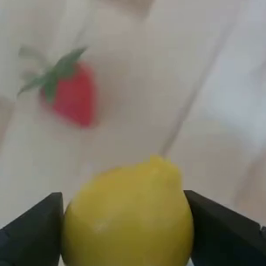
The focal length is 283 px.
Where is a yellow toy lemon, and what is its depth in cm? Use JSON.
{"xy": [128, 229], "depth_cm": 8.2}
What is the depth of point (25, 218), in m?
0.081
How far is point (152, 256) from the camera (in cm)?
8.2
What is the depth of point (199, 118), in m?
0.158
